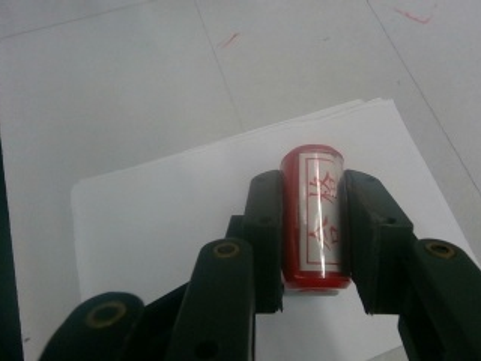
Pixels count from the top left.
Operator: Reading the image from its top edge downward, does the glossy red cylindrical stamp seen at (313,265) come before the white printed label seen at (320,164)?
Robot: no
Operator: If you index the photo as a matrix with rows counted from the top, does the white printed label seen at (320,164) sit in an earlier row than the glossy red cylindrical stamp seen at (313,265)?
Robot: yes
Operator: If this photo were flipped vertically, which side would the white printed label seen at (320,164) be on, right or left?
Robot: right
